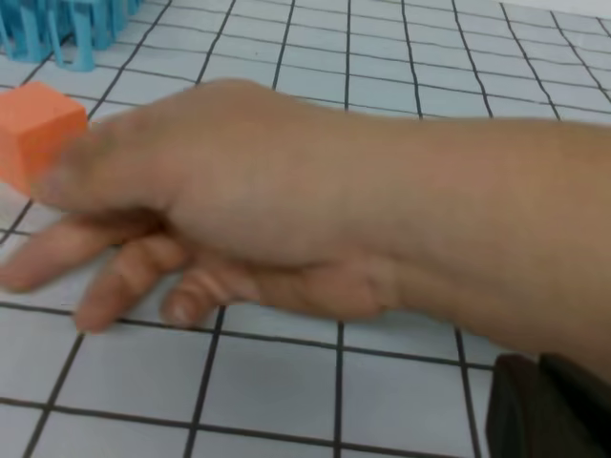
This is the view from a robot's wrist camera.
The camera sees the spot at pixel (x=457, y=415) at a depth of 8 in.
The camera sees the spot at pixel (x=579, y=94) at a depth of 17 in.
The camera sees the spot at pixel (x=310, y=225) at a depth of 6 in.
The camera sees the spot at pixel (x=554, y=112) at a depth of 16 in.
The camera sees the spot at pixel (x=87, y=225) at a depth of 8 in.
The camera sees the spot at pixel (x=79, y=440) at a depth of 7 in.
